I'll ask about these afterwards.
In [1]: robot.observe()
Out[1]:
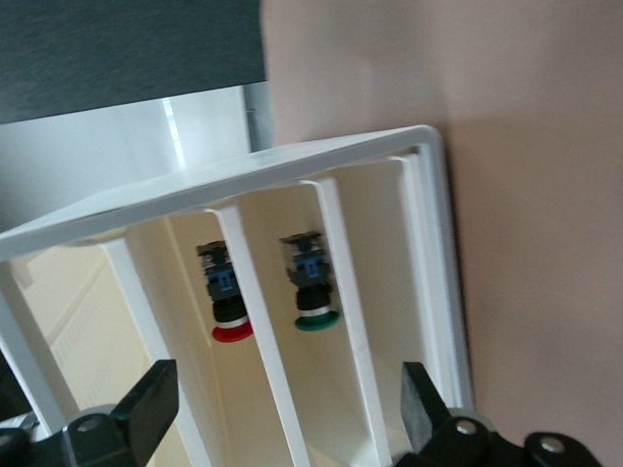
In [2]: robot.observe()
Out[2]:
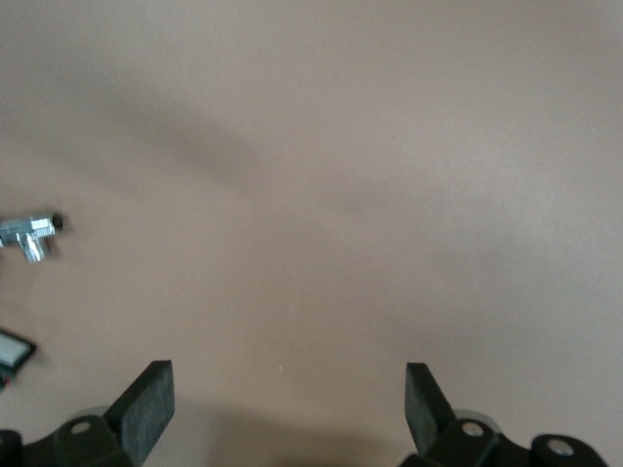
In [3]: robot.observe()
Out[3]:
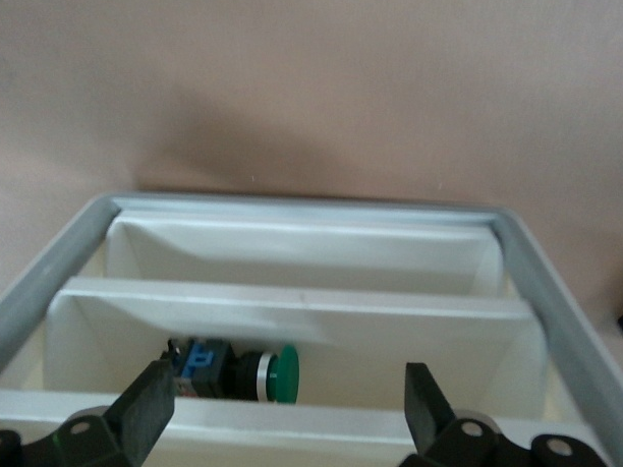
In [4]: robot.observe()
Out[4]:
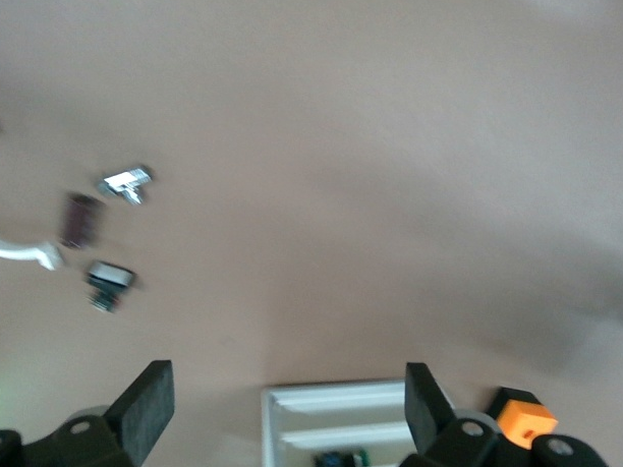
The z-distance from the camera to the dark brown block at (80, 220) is 46.6 centimeters.
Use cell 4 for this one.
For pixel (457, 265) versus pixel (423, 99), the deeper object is pixel (457, 265).
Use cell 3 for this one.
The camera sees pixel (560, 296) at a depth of 20.0 centimeters.
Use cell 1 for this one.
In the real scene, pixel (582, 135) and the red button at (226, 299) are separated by 25.3 centimeters, point to point.
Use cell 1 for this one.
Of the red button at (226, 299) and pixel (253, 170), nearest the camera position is pixel (253, 170).
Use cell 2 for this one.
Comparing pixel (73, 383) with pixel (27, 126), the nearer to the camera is pixel (27, 126).
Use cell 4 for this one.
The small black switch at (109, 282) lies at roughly 49.5 centimeters from the camera.
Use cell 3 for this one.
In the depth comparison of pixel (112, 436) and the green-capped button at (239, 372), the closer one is pixel (112, 436).
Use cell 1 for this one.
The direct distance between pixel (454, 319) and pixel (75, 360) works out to 27.7 centimeters.
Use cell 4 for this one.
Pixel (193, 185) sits 48.8 centimeters from the camera.
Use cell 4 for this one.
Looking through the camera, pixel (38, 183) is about 46.3 centimeters away.
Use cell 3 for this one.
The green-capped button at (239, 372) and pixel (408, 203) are 15.2 centimeters apart.
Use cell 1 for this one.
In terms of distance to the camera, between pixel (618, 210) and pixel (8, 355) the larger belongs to pixel (8, 355).
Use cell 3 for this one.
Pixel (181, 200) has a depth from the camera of 26.5 centimeters.
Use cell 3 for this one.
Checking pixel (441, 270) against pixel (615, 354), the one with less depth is pixel (441, 270).
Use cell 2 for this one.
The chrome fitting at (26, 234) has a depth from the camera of 32.9 centimeters.
